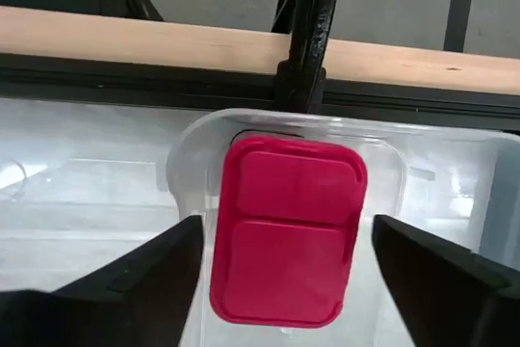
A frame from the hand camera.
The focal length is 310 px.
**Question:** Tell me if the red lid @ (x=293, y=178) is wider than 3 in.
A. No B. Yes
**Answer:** A.

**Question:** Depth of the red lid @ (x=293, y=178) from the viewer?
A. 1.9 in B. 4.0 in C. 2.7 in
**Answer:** B.

